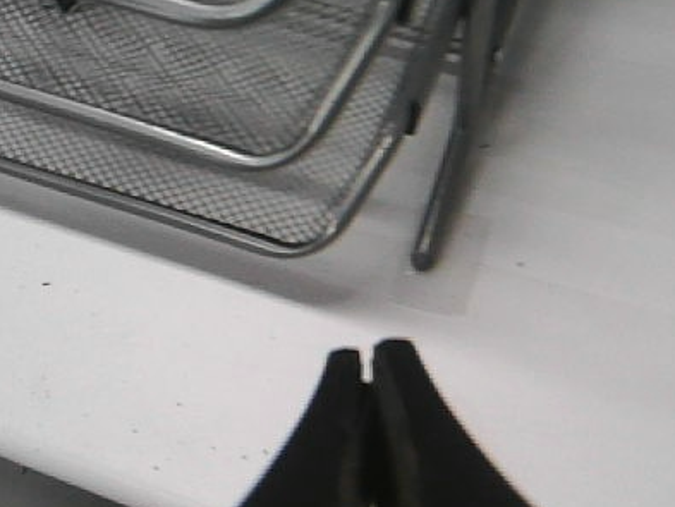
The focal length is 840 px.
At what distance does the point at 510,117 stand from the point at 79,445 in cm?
21.0

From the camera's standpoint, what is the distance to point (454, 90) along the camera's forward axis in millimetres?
352

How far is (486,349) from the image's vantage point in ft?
1.030

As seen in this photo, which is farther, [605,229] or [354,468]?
[605,229]

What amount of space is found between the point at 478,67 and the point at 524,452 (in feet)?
0.453

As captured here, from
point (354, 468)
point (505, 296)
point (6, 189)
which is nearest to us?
point (354, 468)

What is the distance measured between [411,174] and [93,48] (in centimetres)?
15.4

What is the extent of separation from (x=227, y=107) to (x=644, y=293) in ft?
0.600

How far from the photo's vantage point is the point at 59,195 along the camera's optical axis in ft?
1.185

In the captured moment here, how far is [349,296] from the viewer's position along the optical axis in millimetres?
328

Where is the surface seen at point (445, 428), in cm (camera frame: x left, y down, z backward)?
(-1.1, 1.8, -8.9)

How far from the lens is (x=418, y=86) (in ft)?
0.891

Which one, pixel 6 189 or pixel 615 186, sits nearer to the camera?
pixel 615 186

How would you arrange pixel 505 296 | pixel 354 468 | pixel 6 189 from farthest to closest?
pixel 6 189, pixel 505 296, pixel 354 468

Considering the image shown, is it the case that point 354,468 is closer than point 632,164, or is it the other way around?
point 354,468

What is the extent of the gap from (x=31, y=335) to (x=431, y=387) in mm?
272

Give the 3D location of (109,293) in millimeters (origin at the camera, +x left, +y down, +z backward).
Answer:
(90, 15, -341)

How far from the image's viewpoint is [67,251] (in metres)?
0.350

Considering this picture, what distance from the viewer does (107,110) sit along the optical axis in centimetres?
25.0

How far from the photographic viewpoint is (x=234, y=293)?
33.4 cm

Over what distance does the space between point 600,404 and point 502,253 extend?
6.5 centimetres

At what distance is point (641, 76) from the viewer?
345mm

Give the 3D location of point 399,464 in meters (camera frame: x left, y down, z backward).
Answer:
(-0.006, 0.020, -0.083)
